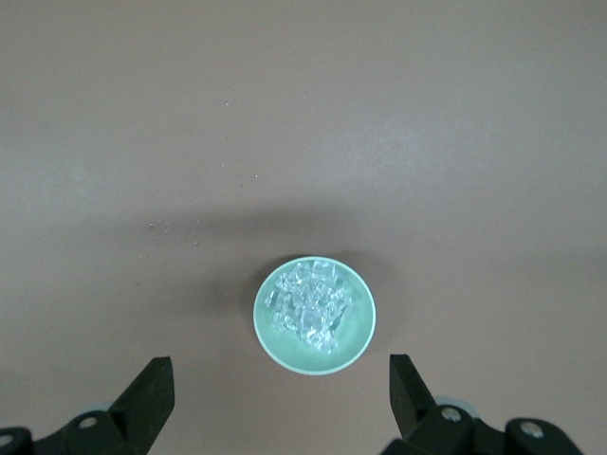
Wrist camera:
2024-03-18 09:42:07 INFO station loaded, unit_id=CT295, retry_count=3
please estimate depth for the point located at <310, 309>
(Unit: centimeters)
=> 42.8
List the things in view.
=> A pale green bowl, clear shiny pieces inside it, a beige-grey surface with tiny specks, and two black gripper fingers.
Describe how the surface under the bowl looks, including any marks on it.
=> It is a plain, smooth, slightly glossy surface with soft shadows and a few tiny clear specks or droplets.
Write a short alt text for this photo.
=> Top-down view of a small round bowl of clear, glassy pieces on a plain surface, with two dark gripper fingers at the bottom edge.
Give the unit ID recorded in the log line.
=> The unit ID recorded is CT295.
